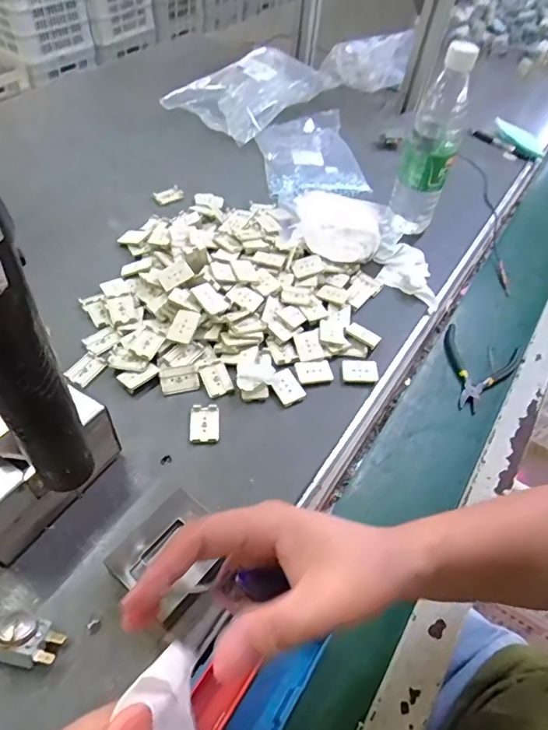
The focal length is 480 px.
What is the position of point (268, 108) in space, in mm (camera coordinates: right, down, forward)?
(-10, -419, 785)

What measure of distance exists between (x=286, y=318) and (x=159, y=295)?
0.476ft

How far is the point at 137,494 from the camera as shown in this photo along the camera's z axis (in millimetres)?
422

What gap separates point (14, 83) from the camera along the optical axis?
1756mm

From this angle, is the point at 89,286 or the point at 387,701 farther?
the point at 89,286

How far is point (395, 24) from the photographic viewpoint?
2.823 feet

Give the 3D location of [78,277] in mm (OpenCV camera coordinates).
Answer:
(-231, -103, 567)

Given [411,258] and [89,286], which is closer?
[89,286]

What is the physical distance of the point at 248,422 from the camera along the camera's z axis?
47.0 centimetres

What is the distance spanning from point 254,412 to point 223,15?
7.725 feet

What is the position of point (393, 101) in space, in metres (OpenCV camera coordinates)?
(0.232, -0.511, 0.933)

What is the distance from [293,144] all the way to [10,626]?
72.8 cm

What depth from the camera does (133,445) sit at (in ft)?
1.47

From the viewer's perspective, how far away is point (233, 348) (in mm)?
504

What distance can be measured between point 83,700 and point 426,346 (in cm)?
50.2

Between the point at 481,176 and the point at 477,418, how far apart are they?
0.43m

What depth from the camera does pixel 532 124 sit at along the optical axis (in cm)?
139.2

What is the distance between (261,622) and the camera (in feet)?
0.66

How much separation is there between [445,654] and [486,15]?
129.6 centimetres

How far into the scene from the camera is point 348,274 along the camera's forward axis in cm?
60.3

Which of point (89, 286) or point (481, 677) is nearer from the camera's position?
point (481, 677)

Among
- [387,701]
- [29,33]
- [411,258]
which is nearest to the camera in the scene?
[387,701]

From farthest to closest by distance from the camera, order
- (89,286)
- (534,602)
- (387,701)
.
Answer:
(89,286) → (387,701) → (534,602)
